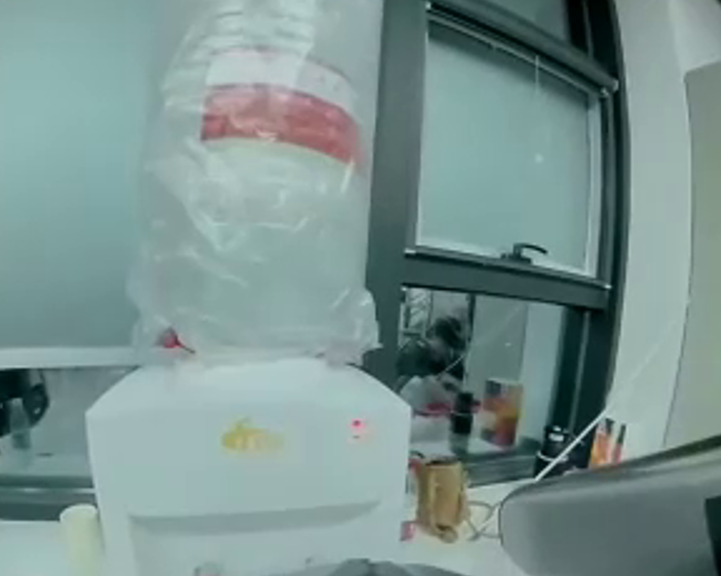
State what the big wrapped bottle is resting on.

The white water dispenser

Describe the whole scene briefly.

A white water dispenser with a large plastic-wrapped bottle on top stands in front of dark-framed windows. To its right are a small brown item, a dark container and a rounded grey object at the edge of the view. The lower window pane shows reflections, while the upper panes look covered by pale blinds.

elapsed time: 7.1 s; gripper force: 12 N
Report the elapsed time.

7.1 s

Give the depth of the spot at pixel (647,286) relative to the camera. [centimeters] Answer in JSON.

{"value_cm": 113.1}

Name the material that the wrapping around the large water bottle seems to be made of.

Clear plastic

